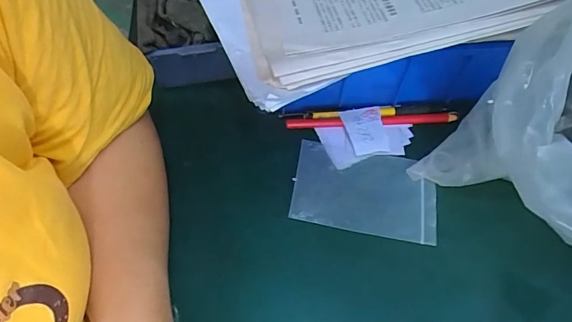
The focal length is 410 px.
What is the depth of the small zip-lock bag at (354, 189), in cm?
35.9
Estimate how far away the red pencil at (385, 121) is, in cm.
39.7
